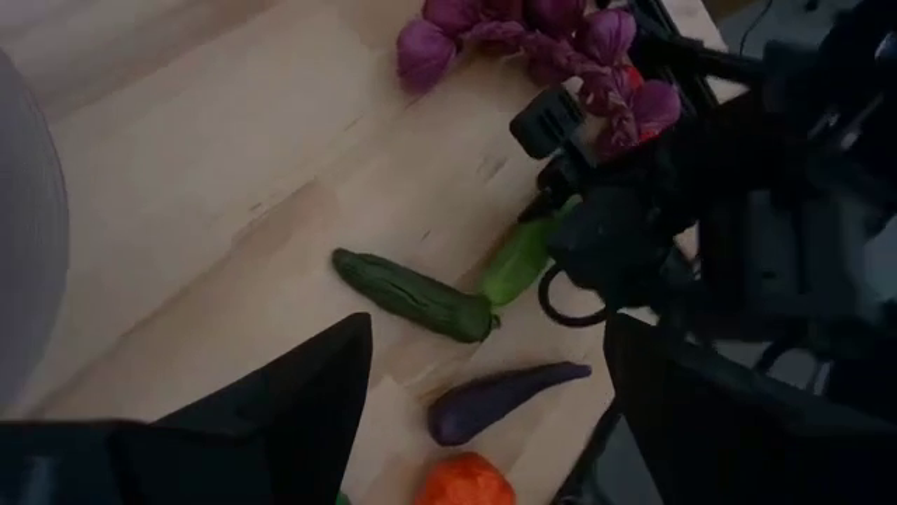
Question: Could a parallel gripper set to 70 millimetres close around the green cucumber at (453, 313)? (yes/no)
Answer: yes

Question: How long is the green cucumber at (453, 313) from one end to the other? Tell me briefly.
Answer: close to 128 millimetres

